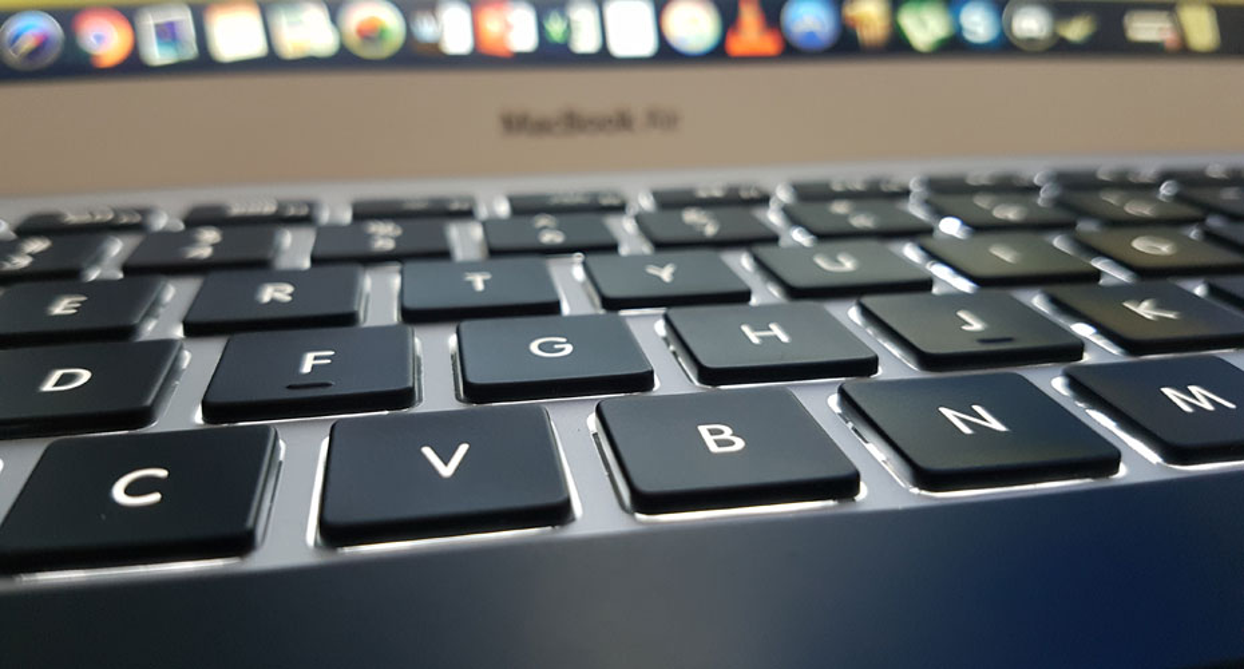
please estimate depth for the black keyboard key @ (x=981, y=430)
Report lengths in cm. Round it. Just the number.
8
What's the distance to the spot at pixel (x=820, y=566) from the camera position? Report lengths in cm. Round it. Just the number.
7
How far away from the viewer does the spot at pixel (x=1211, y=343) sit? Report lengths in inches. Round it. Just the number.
4
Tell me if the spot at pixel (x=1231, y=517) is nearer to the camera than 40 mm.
No.
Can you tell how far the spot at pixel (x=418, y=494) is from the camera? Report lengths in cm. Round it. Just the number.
7
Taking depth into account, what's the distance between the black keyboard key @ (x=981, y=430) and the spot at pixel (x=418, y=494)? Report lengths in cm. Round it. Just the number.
4
